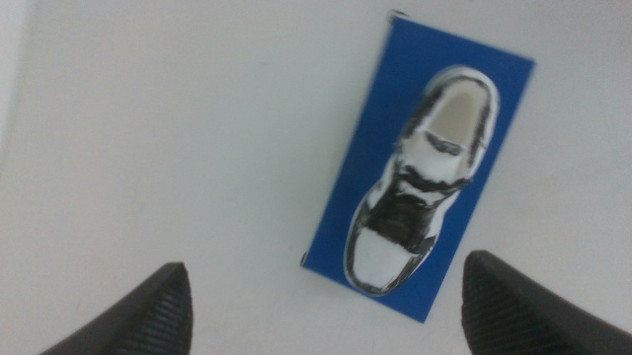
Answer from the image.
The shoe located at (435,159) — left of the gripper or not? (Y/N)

N

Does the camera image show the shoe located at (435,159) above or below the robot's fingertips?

The shoe located at (435,159) appears above the robot's fingertips in the camera image.

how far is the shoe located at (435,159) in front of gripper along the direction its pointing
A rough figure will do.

That'd be 15 centimetres.

